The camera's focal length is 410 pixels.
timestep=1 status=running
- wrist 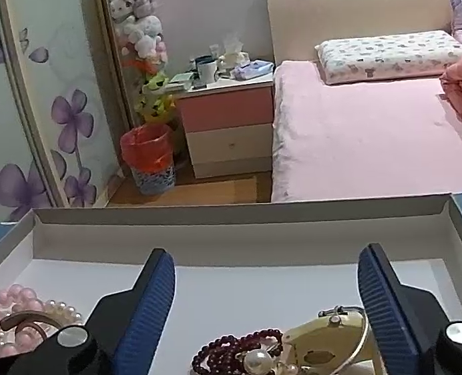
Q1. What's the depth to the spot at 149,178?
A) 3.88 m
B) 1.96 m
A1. B

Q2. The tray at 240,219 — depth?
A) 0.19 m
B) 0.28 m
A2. B

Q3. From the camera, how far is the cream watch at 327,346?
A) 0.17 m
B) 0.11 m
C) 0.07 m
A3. A

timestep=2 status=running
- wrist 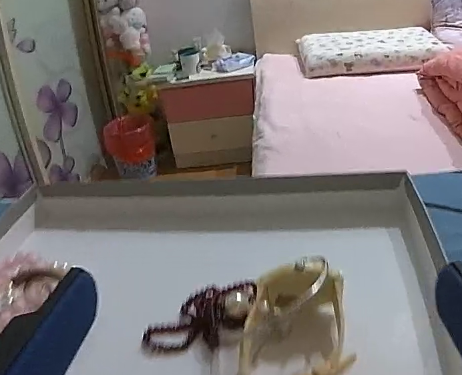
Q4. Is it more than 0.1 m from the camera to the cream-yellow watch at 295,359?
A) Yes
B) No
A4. A

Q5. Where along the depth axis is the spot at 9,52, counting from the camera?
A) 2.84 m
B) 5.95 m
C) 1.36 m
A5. C

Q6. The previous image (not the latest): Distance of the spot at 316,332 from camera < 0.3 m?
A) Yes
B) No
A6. A

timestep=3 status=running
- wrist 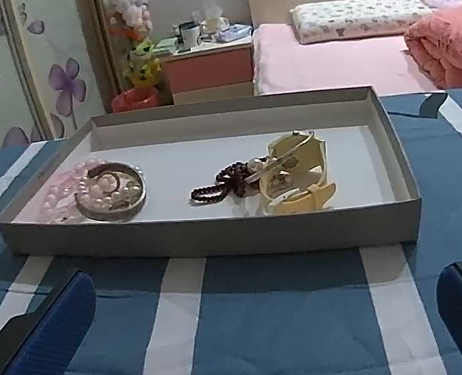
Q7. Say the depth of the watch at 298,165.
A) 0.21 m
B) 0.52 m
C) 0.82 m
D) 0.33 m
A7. D

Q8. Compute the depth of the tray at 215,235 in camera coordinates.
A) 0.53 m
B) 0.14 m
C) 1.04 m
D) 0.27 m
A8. D

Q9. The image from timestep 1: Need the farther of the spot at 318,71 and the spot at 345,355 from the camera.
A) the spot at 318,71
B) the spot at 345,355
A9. A

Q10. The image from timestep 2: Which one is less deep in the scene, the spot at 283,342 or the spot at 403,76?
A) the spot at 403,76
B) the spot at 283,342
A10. B

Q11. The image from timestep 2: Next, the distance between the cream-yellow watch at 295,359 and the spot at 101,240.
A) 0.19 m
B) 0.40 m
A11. A

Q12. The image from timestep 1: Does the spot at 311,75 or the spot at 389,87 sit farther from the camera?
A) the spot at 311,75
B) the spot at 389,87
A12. A

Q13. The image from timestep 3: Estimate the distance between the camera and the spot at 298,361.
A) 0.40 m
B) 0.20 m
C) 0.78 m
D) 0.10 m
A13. B

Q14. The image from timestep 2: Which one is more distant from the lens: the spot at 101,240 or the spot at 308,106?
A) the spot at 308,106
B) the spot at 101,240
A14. A

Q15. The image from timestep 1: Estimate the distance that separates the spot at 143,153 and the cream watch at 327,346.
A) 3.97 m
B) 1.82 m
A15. B

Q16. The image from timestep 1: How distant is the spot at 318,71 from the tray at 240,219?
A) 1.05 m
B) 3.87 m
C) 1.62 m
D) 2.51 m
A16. C

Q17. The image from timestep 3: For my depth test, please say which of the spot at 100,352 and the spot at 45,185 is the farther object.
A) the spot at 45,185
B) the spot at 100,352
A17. A

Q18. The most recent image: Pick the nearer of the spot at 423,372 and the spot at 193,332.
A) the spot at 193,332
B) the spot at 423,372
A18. B

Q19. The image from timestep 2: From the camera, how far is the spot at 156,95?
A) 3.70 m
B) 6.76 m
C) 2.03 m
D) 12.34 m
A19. C

